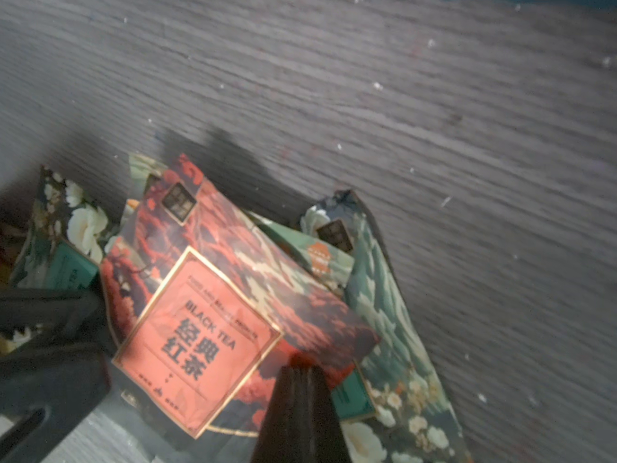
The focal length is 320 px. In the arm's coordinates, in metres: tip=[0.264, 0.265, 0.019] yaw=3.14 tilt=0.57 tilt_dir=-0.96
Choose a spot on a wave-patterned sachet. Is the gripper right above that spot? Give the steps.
Wave-patterned sachet: pixel (381, 308)
Going straight down, the gripper lands at: (319, 369)
Gap right in the image: about 0.020 m
Gap up in the image: about 0.022 m
Image right, in the arm's axes = (cos(yaw), sin(yaw)) = (cos(3.14), sin(3.14)) = (-1.000, 0.002)
Image up, in the arm's axes = (-sin(yaw), cos(yaw)) = (-0.002, -1.000)
Move = gap right * image right + gap up * image up = 0.020 * (-1.000, 0.002) + 0.022 * (-0.002, -1.000) = (-0.020, -0.022) m
New position = tip + move = (0.264, 0.265) + (-0.020, -0.022) = (0.244, 0.243) m
Length of the move = sqrt((-0.020)^2 + (-0.022)^2) = 0.030 m
Lined up (within 0.02 m)? 0.030 >= 0.02, so no
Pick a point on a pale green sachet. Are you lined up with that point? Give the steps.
Pale green sachet: pixel (311, 253)
Going straight down, the gripper lands at: (319, 369)
Gap right in the image: about 0.001 m
Gap up in the image: about 0.036 m
Image right, in the arm's axes = (cos(yaw), sin(yaw)) = (cos(3.14), sin(3.14)) = (-1.000, 0.002)
Image up, in the arm's axes = (-sin(yaw), cos(yaw)) = (-0.002, -1.000)
Move = gap right * image right + gap up * image up = 0.001 * (-1.000, 0.002) + 0.036 * (-0.002, -1.000) = (-0.001, -0.036) m
New position = tip + move = (0.264, 0.265) + (-0.001, -0.036) = (0.263, 0.229) m
Length of the move = sqrt((-0.001)^2 + (-0.036)^2) = 0.036 m
Lined up (within 0.02 m)? 0.036 >= 0.02, so no
